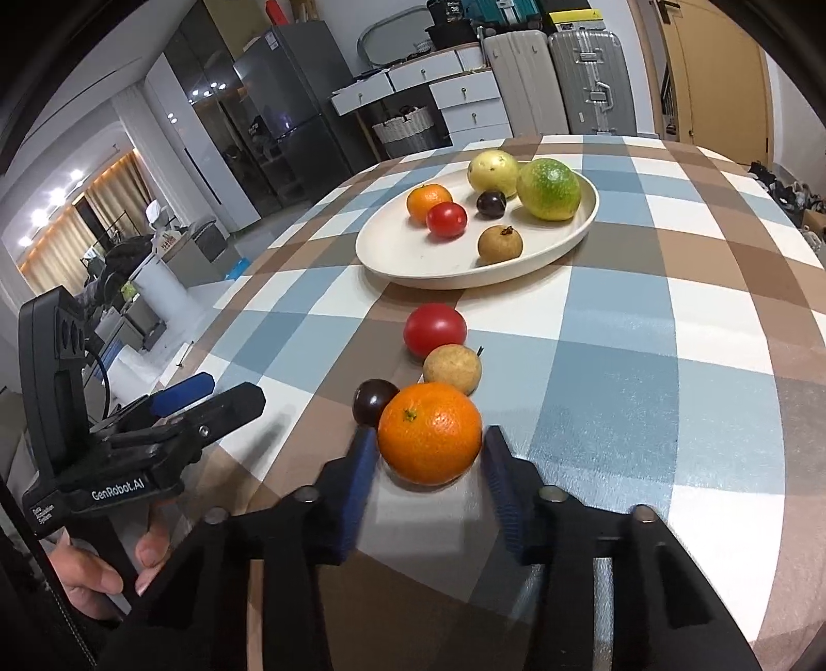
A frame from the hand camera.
On screen, is the orange near <431, 425> positioned down or up compared with the tomato near <434, 324>?
=> down
Which is it for the small brown fruit near <500, 243> to reach the orange near <431, 425>: farther from the camera, or closer to it?
=> closer
Does the orange near <431, 425> need to move down or up in the image so that it reaches the cream plate near <400, 250>?
=> up
In the image, does the orange near <431, 425> appear up or down from the small brown fruit near <500, 243>?
=> down
Depth from the camera, the tomato near <434, 324> as reference: is the cream plate near <400, 250> farther or closer?
=> farther
Considering the gripper fingers open to 7cm, is the orange near <431, 425> too wide to fit between them? Write 1 for yes and 0 for no.
=> 0
